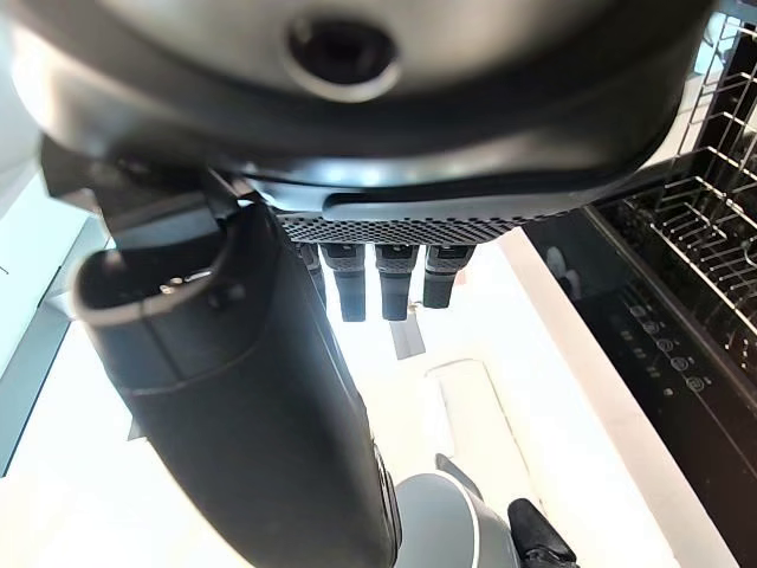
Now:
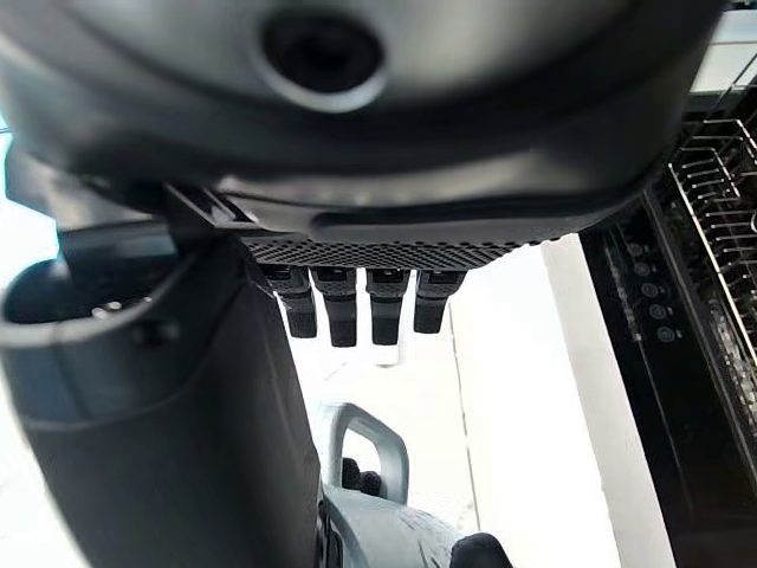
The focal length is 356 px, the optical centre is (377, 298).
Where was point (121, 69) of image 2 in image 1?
moved
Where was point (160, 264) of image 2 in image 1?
moved
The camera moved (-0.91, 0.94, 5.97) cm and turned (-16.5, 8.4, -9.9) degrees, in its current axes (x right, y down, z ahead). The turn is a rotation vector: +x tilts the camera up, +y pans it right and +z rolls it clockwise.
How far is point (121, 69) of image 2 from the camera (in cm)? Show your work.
In image 1: it moved, so can't triangulate
Estimated depth ≈ 4.1 cm
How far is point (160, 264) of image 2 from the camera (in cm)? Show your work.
In image 1: it moved, so can't triangulate
Estimated depth ≈ 5.3 cm
